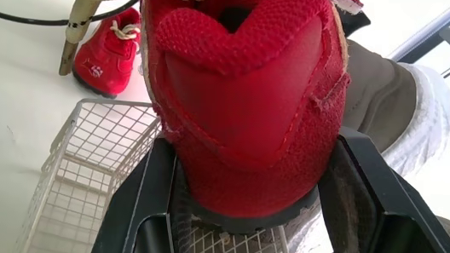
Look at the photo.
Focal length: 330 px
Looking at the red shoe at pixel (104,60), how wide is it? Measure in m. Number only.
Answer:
0.063
